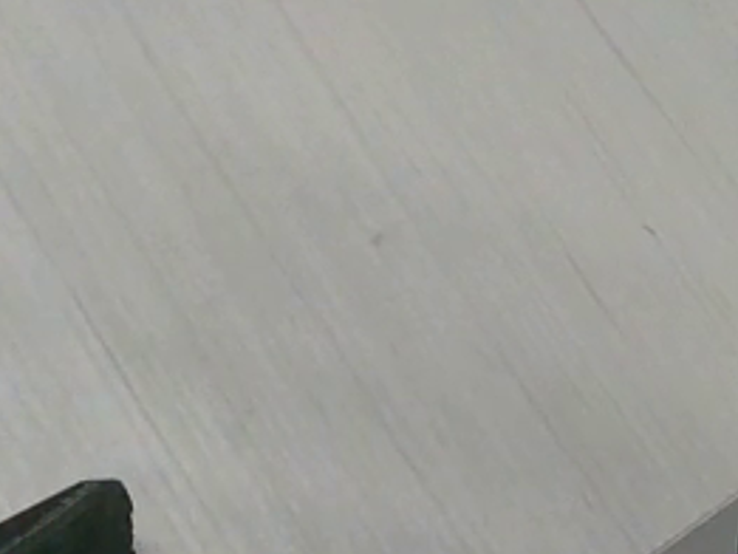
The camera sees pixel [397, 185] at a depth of 19.6 cm.
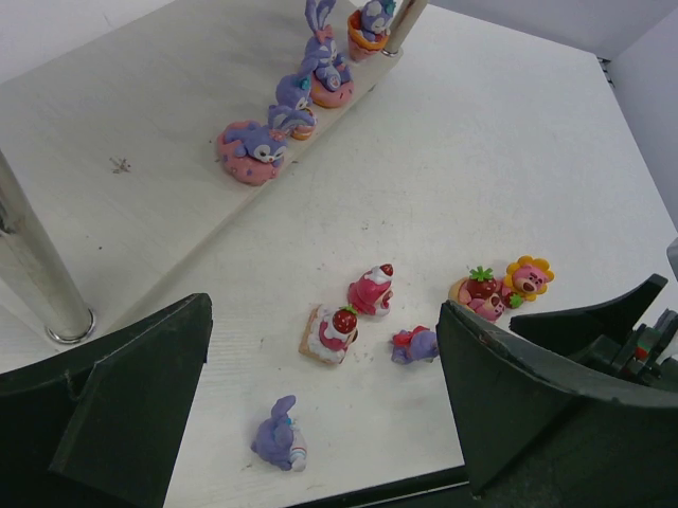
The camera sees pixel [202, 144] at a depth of 37.1 cm.
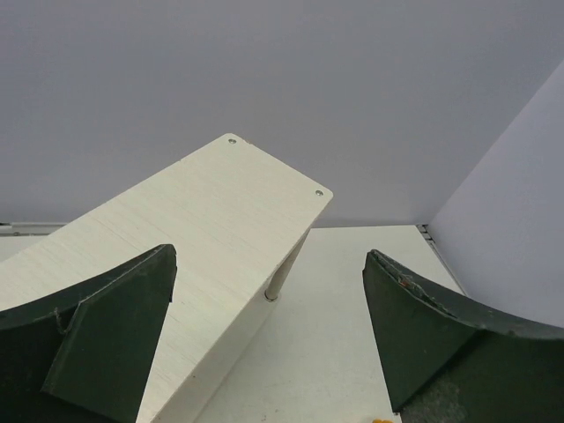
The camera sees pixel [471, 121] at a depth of 85.4 cm.
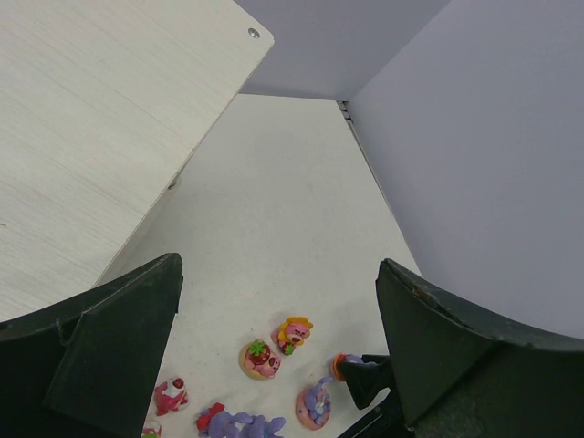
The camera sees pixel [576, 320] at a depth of 69.9 cm.
